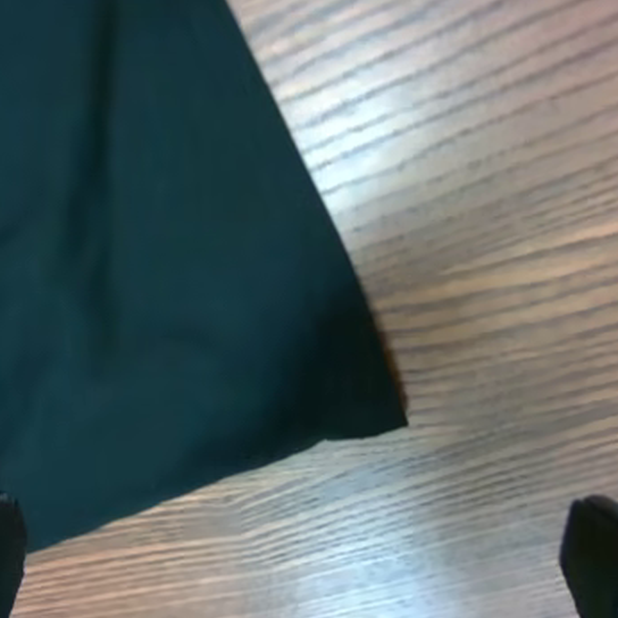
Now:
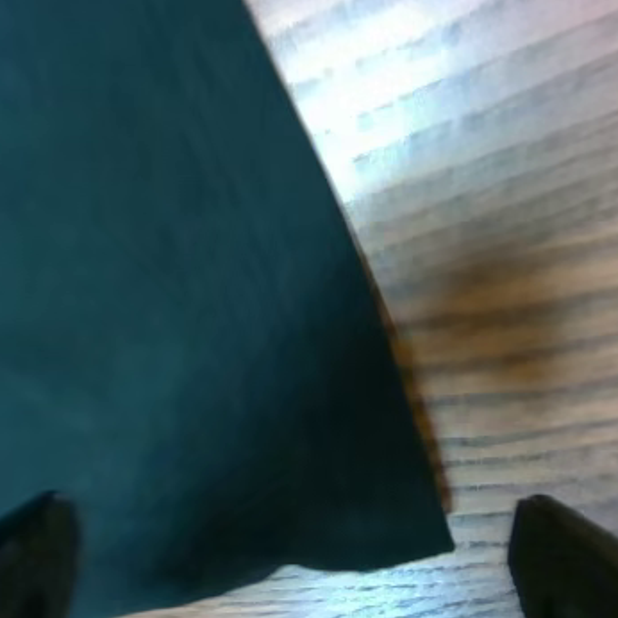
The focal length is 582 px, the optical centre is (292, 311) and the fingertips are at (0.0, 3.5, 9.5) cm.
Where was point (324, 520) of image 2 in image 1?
[340, 411]
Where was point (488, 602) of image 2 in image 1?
[426, 457]
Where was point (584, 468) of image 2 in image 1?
[472, 382]
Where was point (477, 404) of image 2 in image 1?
[418, 351]
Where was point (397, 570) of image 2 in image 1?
[378, 442]
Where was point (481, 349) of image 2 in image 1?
[418, 322]
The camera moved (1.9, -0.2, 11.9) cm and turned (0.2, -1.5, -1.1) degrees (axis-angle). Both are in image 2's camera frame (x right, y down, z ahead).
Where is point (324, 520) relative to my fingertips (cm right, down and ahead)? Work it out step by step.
In image 1: (340, 411)
Lens distortion: small
Without the rotation = (340, 411) rotated by (-0.2, 1.5, 1.1) degrees = (353, 414)
Parallax in y = 414 - 520 = -106 px
Pixels from centre = 414 - 311 = 103 px
Depth = (focal length * move down - pixels from centre * move ahead) / parallax = (582 * (-0.2) - 103 * 11.9) / (-106) = (-116.4 - 1225.7) / (-106) = -1342.1 / (-106) = 12.7 cm
Right of the camera = (x - centre x) * depth / focal length = (324 - 292) * 12.7 / 582 = 0.7 cm
Down from the camera = (y - centre y) * depth / focal length = (520 - 311) * 12.7 / 582 = 4.6 cm
Offset = (right, down, depth) - fingertips = (0.7, 4.6, 12.7) - (0.0, 3.5, 9.5) = (0.7, 1.1, 3.2) cm
Would the fingertips close on that exact spot? no
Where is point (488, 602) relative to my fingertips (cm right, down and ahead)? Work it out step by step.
In image 1: (426, 457)
Lens distortion: small
Without the rotation = (426, 457) rotated by (-0.2, 1.5, 1.1) degrees = (439, 463)
Parallax in y = 463 - 602 = -139 px
Pixels from centre = 463 - 311 = 152 px
Depth = (focal length * move down - pixels from centre * move ahead) / parallax = (582 * (-0.2) - 152 * 11.9) / (-139) = (-116.4 - 1808.8) / (-139) = -1925.2 / (-139) = 13.9 cm
Right of the camera = (x - centre x) * depth / focal length = (488 - 292) * 13.9 / 582 = 4.7 cm
Down from the camera = (y - centre y) * depth / focal length = (602 - 311) * 13.9 / 582 = 7.0 cm
Offset = (right, down, depth) - fingertips = (4.7, 7.0, 13.9) - (0.0, 3.5, 9.5) = (4.7, 3.5, 4.4) cm
Would the fingertips close on that exact spot? no
